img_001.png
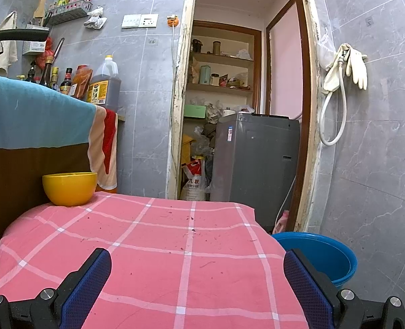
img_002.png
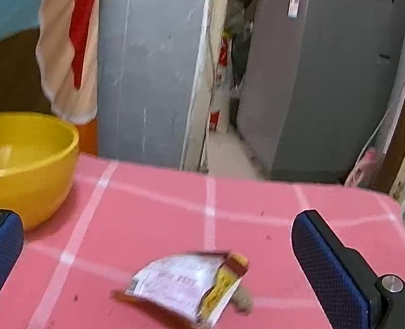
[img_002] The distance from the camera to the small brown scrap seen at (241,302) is 22.0 cm.
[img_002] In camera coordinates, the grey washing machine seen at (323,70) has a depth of 107.3 cm.
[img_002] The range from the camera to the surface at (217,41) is 65.5 cm.
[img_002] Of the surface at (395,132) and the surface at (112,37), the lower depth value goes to the surface at (112,37).
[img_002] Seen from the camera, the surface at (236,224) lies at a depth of 30.5 cm.
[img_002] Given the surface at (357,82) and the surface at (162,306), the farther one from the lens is the surface at (357,82).
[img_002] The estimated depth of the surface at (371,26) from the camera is 101.6 cm.
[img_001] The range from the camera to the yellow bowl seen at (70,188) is 35.0 cm.
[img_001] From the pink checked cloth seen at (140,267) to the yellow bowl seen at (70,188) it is 24.9 cm.
